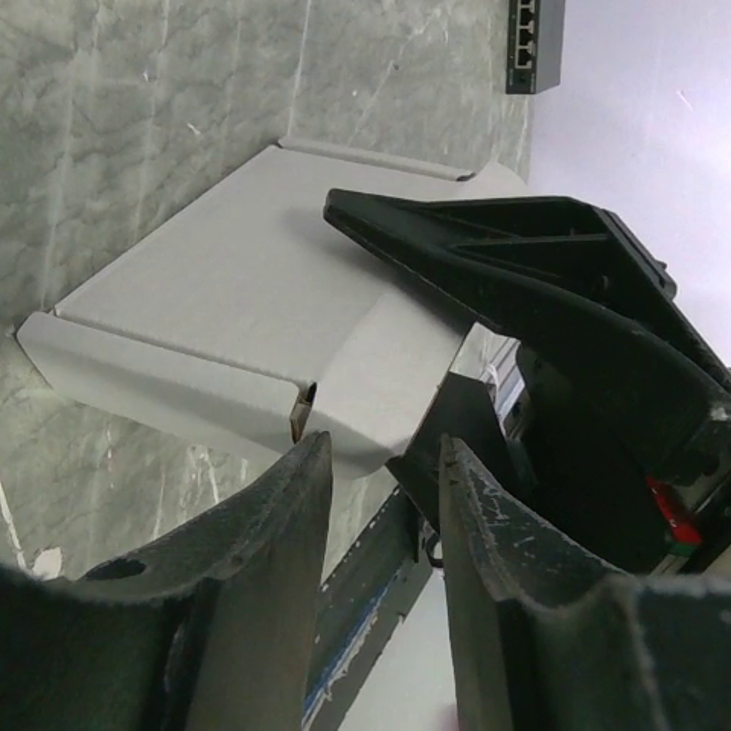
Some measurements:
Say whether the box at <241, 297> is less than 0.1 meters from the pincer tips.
Yes.
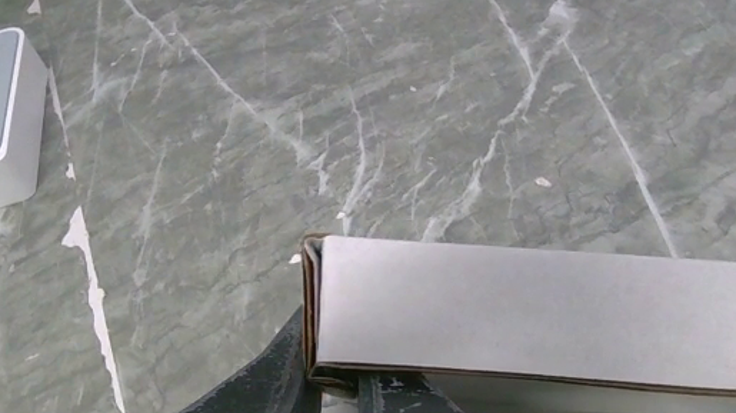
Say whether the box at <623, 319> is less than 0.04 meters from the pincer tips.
No.
